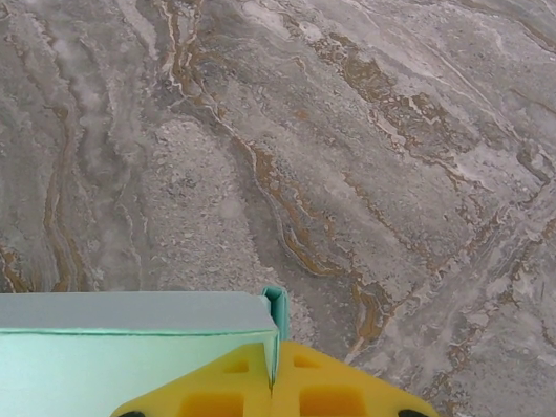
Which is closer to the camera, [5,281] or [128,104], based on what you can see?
[5,281]

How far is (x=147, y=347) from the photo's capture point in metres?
0.090

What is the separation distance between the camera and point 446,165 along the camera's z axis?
25.3 cm

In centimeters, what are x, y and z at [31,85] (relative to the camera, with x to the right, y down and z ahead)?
(-14.4, -7.2, 23.4)

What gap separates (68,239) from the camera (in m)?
0.208

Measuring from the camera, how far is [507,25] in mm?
298

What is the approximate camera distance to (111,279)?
205mm

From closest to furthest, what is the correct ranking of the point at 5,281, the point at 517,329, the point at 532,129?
1. the point at 5,281
2. the point at 517,329
3. the point at 532,129

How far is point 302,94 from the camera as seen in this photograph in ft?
0.840

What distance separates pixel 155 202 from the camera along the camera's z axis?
22.1 centimetres

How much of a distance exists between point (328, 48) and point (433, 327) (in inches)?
7.21

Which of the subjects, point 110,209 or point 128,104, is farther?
point 128,104

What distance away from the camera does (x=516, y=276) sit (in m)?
0.234

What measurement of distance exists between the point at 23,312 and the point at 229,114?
6.81 inches

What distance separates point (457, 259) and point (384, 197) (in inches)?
2.10

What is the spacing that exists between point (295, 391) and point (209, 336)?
2.6 cm

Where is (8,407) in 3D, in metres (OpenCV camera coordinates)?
(-0.064, 0.047, 0.094)

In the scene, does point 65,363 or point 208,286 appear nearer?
point 65,363

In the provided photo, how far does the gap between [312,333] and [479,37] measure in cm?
23.7

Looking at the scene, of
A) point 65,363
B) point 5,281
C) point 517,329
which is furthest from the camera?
point 517,329

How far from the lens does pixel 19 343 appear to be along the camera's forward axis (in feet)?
0.293

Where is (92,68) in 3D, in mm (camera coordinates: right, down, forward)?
(-112, -85, 243)

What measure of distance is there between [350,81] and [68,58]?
17.5 cm
